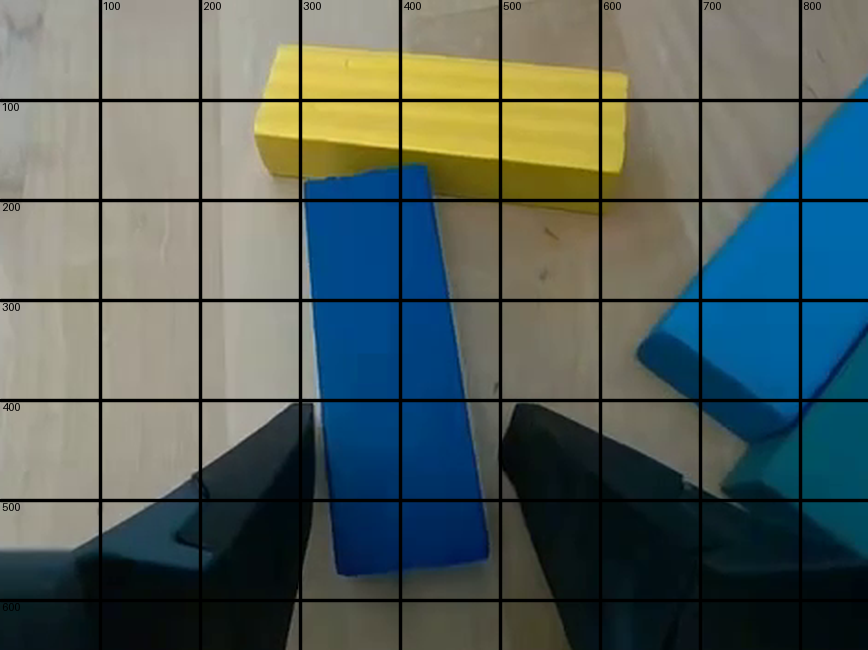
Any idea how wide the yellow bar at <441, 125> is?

About 24mm.

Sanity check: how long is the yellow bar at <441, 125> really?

65mm or so.

